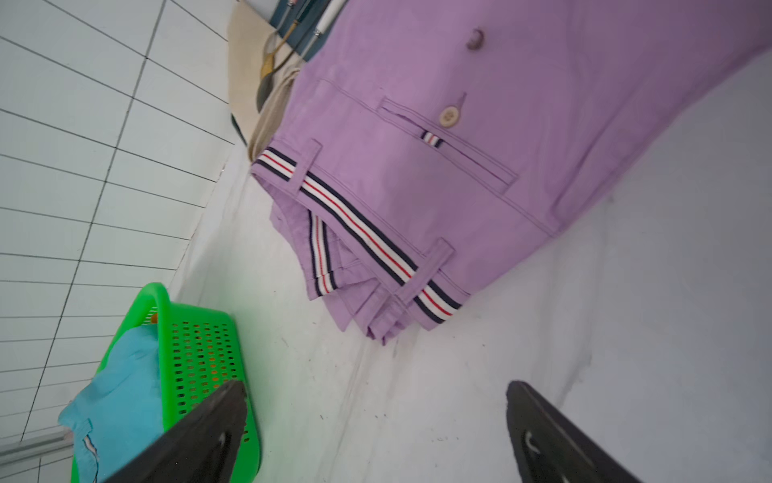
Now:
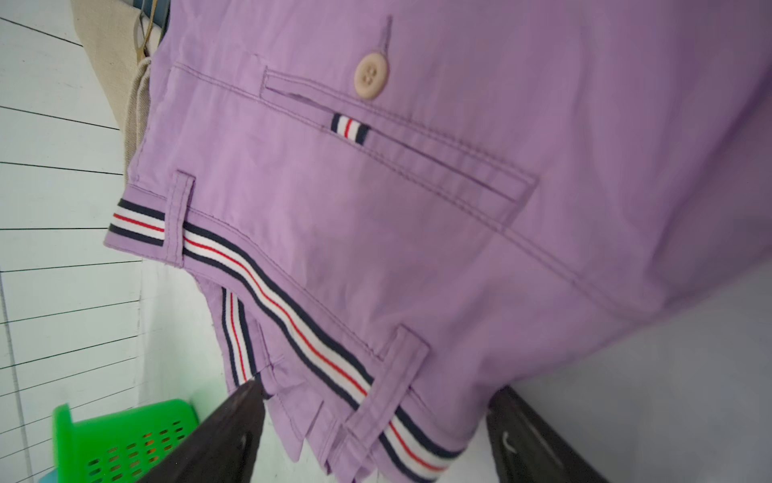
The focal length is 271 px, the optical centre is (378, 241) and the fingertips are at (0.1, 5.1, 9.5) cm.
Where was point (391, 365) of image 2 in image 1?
[431, 258]
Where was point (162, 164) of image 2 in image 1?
[304, 133]
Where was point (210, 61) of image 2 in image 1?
[350, 84]
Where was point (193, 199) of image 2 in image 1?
[317, 158]
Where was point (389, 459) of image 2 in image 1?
[420, 309]
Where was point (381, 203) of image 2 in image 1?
[440, 177]
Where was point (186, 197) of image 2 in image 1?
[313, 156]
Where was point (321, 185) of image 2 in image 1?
[406, 163]
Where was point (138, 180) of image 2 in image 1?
[284, 138]
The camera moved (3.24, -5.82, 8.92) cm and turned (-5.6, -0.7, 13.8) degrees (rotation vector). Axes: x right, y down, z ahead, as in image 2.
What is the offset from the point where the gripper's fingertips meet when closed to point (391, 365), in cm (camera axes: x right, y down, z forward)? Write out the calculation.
Match in image 1: (431, 258)
Lens distortion: small
Without the rotation = (431, 258) rotated by (5.6, 0.7, -13.8) degrees = (434, 218)
Shift in y = 218 - 365 = -147 px
Pixels from centre = 218 - 241 = -23 px
Depth = (focal length × move down - pixels from centre × move ahead) / shift = (271 × (-5.82) - (-23) × 8.92) / (-147) = (-1577.22 - (-205.16)) / (-147) = -1372.06 / (-147) = 9.3 cm
Right of the camera ≈ 0.4 cm
Down from the camera ≈ 4.0 cm
Offset = (right, down, depth) - fingertips = (0.4, 4.0, 9.3) - (0.1, 5.1, 9.5) = (0.3, -1.1, -0.2) cm
Is that point where the fingertips would close? yes
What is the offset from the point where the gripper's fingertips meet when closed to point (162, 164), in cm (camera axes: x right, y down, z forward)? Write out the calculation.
Match in image 1: (304, 133)
Lens distortion: small
Without the rotation = (304, 133) rotated by (5.6, 0.7, -13.8) degrees = (277, 123)
Shift in x = 277 - 162 = 115 px
Pixels from centre = 277 - 378 = -101 px
Depth = (focal length × move right - pixels from centre × move ahead) / shift = (271 × 3.24 - (-101) × 8.92) / 115 = (878.04 - (-900.92)) / 115 = 1778.96 / 115 = 15.5 cm
Right of the camera ≈ -12.4 cm
Down from the camera ≈ -4.2 cm
Offset = (right, down, depth) - fingertips = (-12.4, -4.2, 15.5) - (0.1, 5.1, 9.5) = (-12.5, -9.3, 6.0) cm
Is that point where the fingertips would close? no
